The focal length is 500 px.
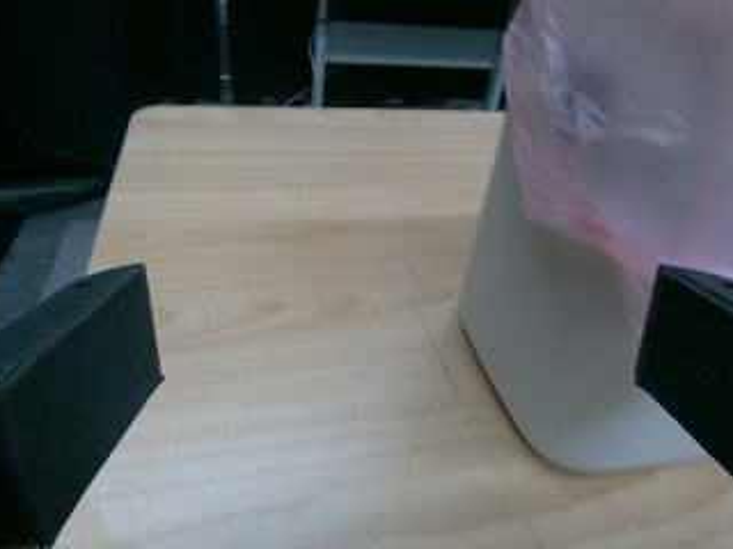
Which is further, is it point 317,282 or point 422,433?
point 317,282

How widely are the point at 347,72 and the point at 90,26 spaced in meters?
1.184

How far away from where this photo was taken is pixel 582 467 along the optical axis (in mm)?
177

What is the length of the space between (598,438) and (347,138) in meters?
0.291

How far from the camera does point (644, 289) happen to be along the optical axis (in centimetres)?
9.9

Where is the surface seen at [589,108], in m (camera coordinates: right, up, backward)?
(0.052, 0.039, -0.117)

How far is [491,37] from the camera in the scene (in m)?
2.022

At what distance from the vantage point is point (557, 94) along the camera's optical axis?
0.125 m

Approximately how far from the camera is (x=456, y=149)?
1.305 ft

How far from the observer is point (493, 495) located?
0.171 m

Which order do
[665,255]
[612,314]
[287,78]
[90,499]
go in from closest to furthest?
[665,255]
[612,314]
[90,499]
[287,78]

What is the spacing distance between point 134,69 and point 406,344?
143.6 centimetres

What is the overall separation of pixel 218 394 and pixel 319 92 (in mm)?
1916

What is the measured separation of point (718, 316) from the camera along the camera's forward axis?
2.97 inches

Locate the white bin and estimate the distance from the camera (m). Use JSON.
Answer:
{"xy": [548, 341], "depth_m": 0.158}

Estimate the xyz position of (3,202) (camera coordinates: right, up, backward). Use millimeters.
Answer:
(-966, 192, -1295)

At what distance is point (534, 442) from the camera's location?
0.179 metres

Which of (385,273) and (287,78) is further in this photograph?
(287,78)
